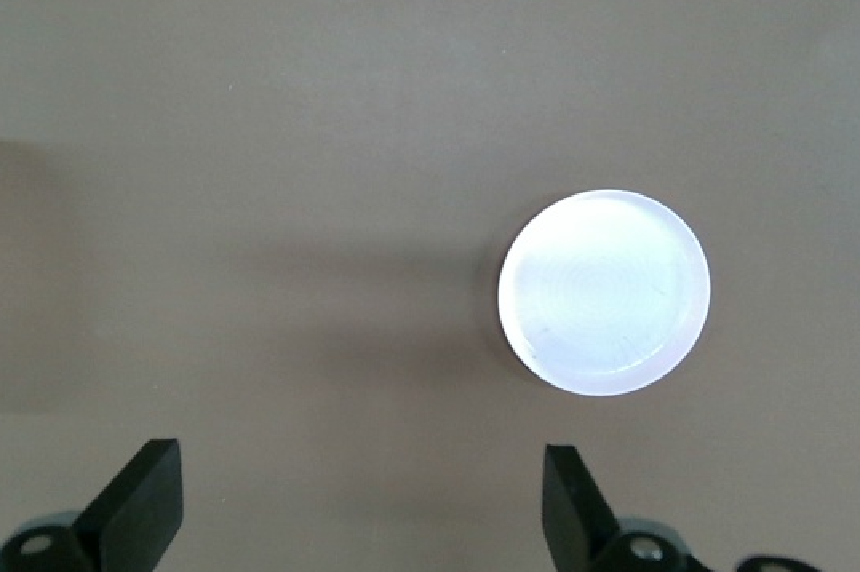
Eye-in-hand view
Determine whether the white round plate located at x=605, y=275 is narrower than 0.3 m. Reply YES or NO.
YES
Estimate the distance from the camera to the white round plate located at x=605, y=275.
around 0.552 m
